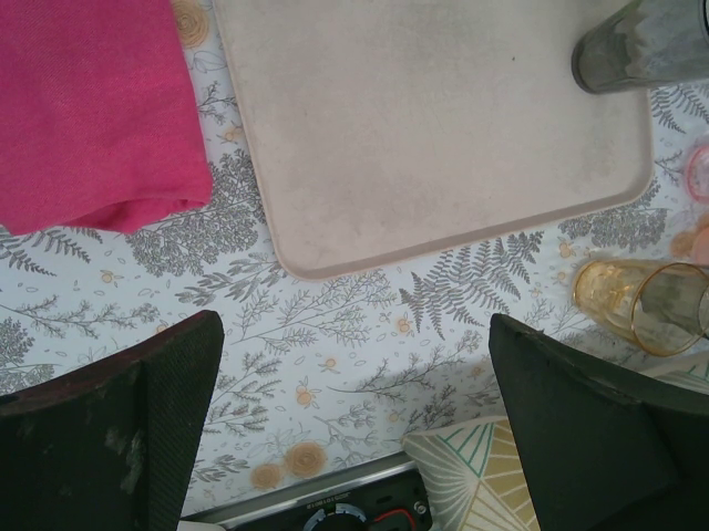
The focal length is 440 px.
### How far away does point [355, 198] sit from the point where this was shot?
It's roughly 389 mm from the lens.

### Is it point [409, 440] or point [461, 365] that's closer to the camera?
Point [409, 440] is closer.

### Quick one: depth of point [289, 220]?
382 mm, roughly.

